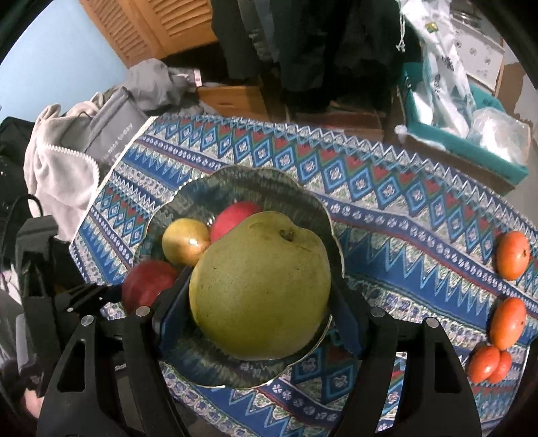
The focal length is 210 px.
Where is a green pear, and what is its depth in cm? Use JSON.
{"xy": [260, 285], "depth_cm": 7.6}
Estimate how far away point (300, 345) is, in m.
0.083
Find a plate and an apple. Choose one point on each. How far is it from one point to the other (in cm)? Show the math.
Plate: pixel (198, 361), depth ≈ 19.1 cm
Apple: pixel (236, 213), depth ≈ 19.3 cm
Offset across the image ≈ 17.9 cm
Depth offset = 19.3 - 19.1 = 0.2 cm
Straight-line distance = √(offset across the image² + depth offset²) = √(17.9² + 0.2²) = 17.9 cm
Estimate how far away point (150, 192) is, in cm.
34.3
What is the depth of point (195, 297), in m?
0.084
